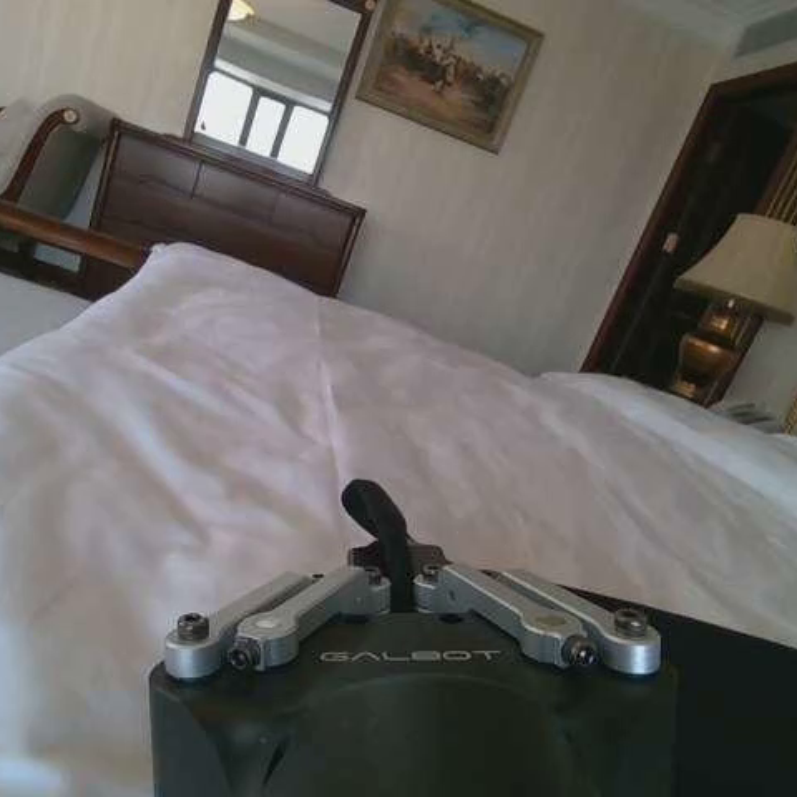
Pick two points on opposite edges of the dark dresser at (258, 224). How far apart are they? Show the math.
Physical size ≈ 111.7 cm
Opposite edges: (104, 174), (350, 254)
Apparent size = √((350 − 104)² + (254 − 174)²) = 259 px
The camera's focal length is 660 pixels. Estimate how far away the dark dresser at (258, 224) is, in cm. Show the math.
Depth = focal length × physical size ÷ apparent size = 660 × 111.7 ÷ 259 = 284.6 cm
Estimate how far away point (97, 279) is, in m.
2.844
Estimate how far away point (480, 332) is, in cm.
368.7
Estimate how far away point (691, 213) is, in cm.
343.6
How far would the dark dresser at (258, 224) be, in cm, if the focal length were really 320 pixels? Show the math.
Depth = focal length × physical size ÷ apparent size = 320 × 111.7 ÷ 259 = 138.0 cm
